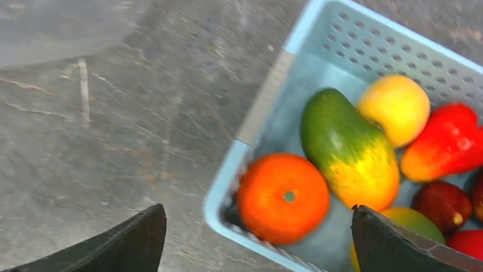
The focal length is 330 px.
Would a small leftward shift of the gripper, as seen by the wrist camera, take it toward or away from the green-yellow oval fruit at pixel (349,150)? Away from
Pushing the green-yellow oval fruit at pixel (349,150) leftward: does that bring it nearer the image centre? Yes
